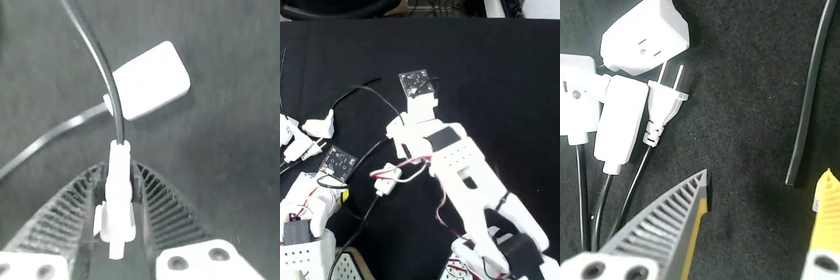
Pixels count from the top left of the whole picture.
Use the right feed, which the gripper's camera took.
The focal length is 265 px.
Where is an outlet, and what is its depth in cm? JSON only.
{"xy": [644, 35], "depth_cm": 15.3}
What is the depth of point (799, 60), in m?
0.143
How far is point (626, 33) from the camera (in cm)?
15.6
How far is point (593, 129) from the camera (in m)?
0.171
